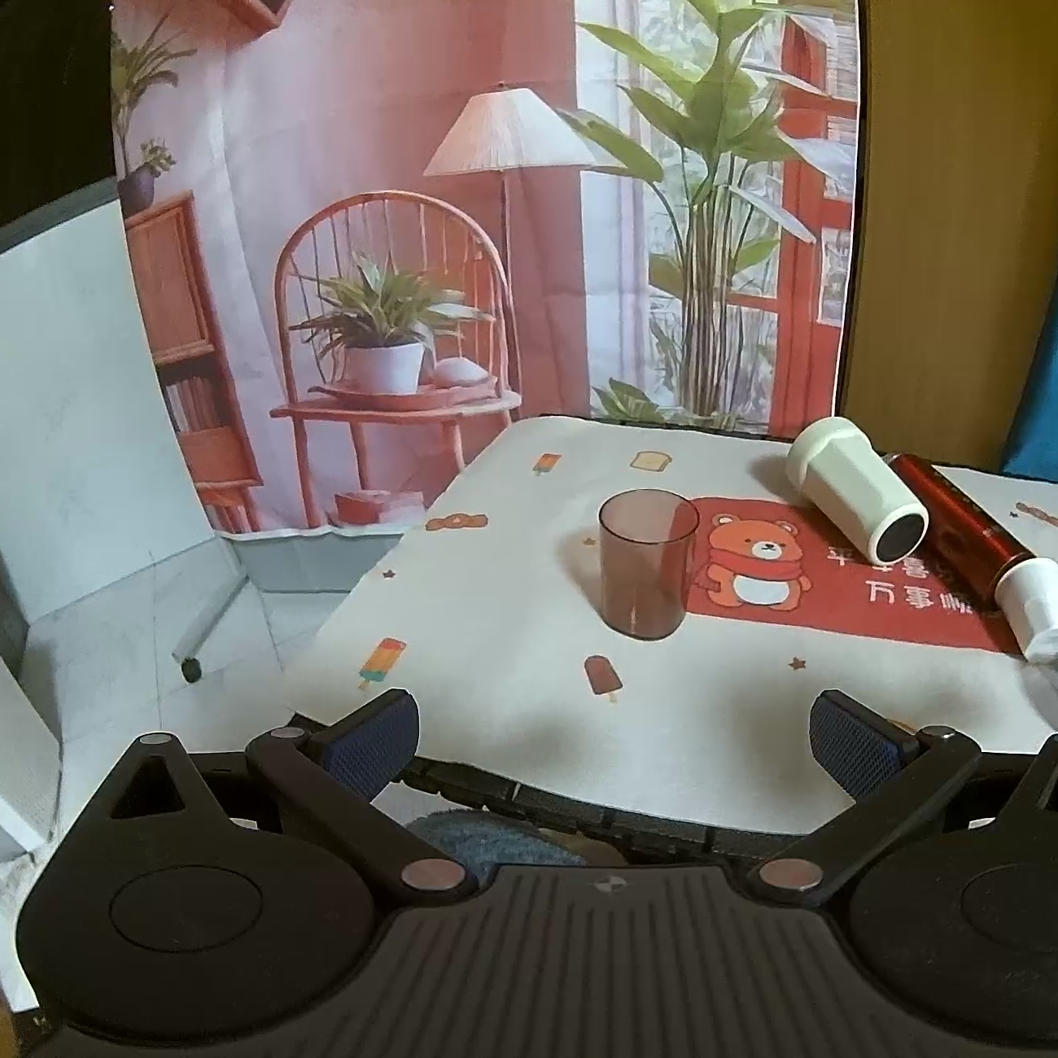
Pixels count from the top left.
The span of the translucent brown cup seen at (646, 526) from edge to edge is 6cm.
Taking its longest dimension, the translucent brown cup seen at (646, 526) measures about 11cm.
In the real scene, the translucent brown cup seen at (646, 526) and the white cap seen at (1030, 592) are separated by 31cm, point to point.
